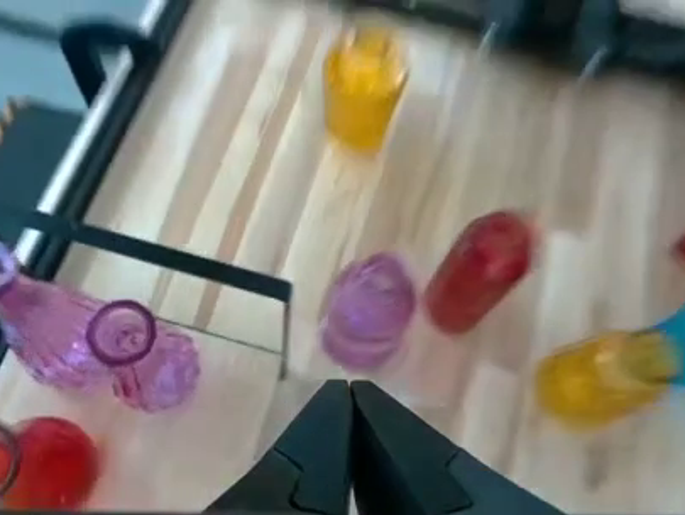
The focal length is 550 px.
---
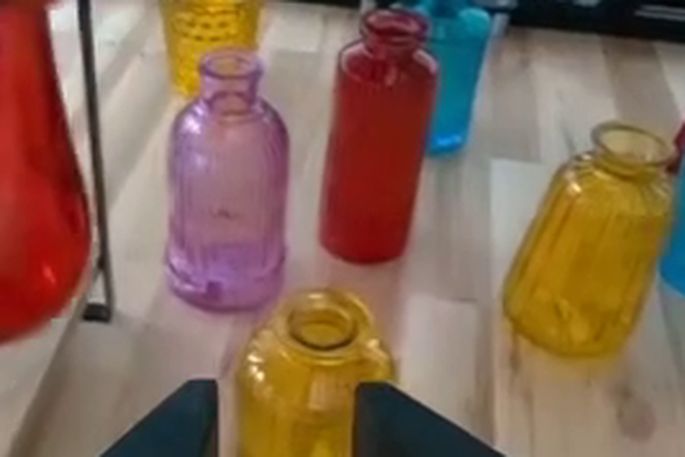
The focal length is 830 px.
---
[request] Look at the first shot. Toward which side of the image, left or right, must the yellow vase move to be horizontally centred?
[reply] left
